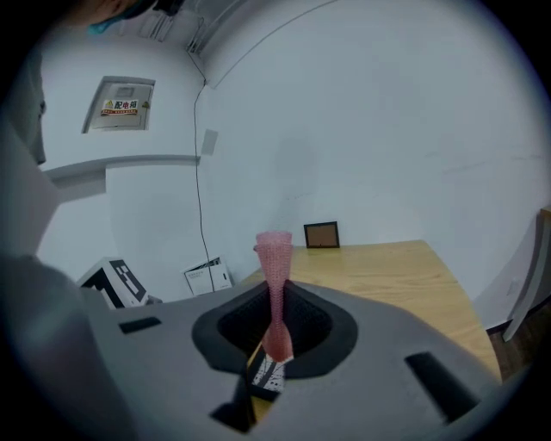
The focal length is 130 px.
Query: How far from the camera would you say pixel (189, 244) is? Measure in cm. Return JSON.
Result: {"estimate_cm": 80.7}
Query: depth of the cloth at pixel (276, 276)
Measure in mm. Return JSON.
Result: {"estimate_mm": 97}
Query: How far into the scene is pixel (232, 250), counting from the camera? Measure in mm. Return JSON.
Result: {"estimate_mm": 965}
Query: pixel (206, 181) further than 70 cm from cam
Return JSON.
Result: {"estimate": true}
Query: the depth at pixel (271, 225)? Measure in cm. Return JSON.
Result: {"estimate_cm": 69.6}
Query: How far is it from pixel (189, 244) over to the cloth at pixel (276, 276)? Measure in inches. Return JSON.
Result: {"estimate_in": 37.4}
